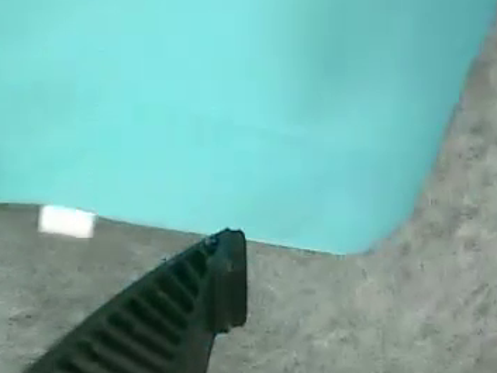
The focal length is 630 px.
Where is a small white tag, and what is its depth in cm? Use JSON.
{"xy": [55, 218], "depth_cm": 19.8}
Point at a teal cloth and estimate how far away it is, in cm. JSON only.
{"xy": [202, 21], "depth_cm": 16.7}
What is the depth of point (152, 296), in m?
0.108
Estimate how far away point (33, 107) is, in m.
0.178
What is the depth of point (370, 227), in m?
0.204
